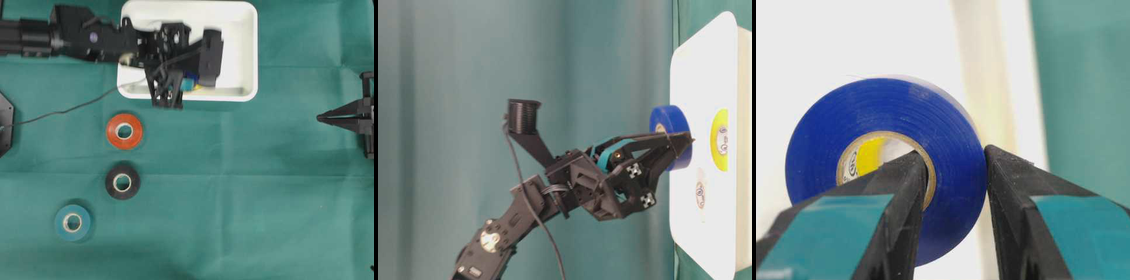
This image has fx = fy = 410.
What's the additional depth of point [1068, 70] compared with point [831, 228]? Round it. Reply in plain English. Something like 15 cm.
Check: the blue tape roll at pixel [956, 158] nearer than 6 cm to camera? No
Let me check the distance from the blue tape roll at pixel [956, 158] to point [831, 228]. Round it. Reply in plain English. Around 7 cm.
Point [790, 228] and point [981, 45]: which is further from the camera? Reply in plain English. point [981, 45]
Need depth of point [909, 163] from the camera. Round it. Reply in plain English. Its depth is about 14 cm.
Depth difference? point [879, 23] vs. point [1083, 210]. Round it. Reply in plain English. Roughly 16 cm farther from the camera.
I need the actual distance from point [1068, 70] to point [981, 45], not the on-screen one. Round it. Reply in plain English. Around 5 cm, point to point.
